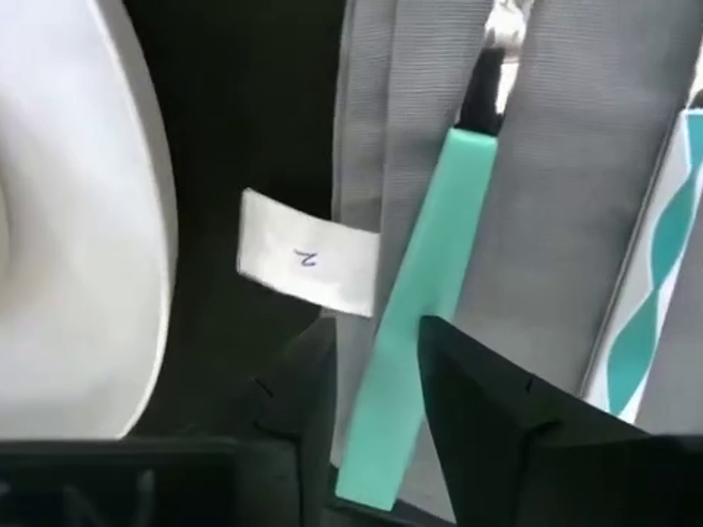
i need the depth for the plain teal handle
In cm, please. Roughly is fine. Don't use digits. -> twelve centimetres
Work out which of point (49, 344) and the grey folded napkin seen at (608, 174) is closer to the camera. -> the grey folded napkin seen at (608, 174)
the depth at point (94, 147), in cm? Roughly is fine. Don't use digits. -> twelve centimetres
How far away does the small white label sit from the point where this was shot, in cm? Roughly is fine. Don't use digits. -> twelve centimetres
